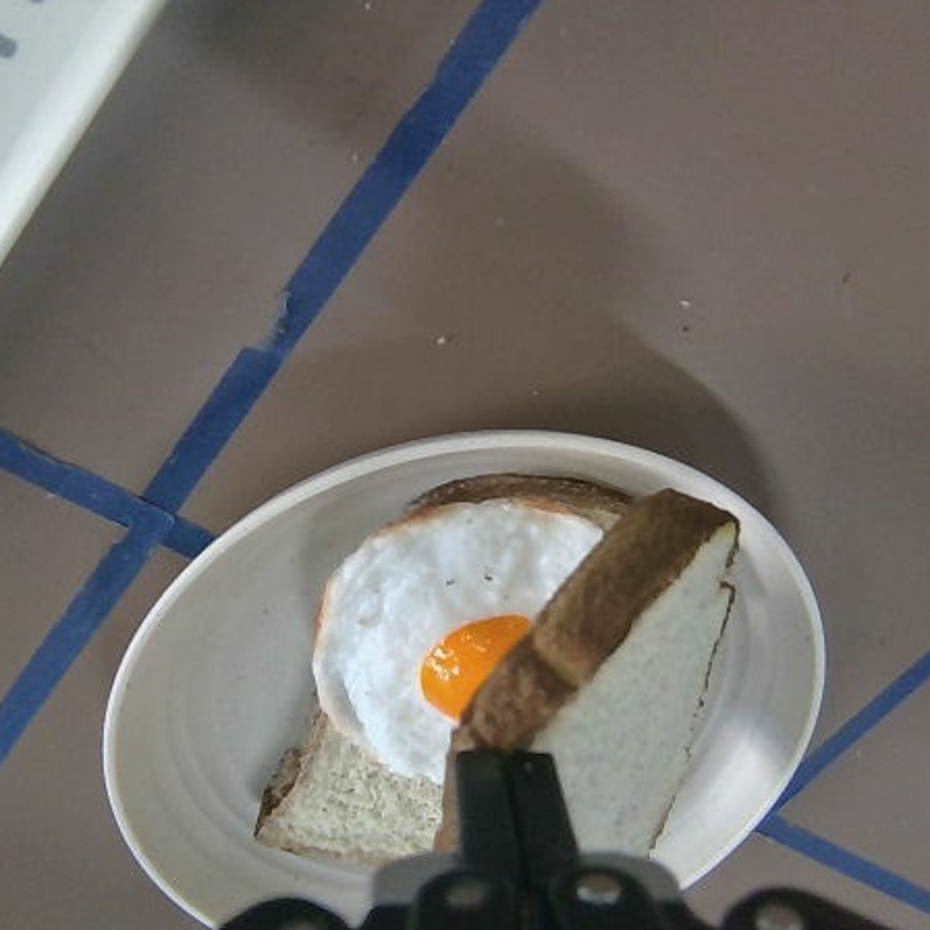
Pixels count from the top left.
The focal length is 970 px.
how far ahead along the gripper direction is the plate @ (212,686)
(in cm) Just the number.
10.0
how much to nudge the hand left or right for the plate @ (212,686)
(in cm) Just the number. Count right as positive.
-7.1
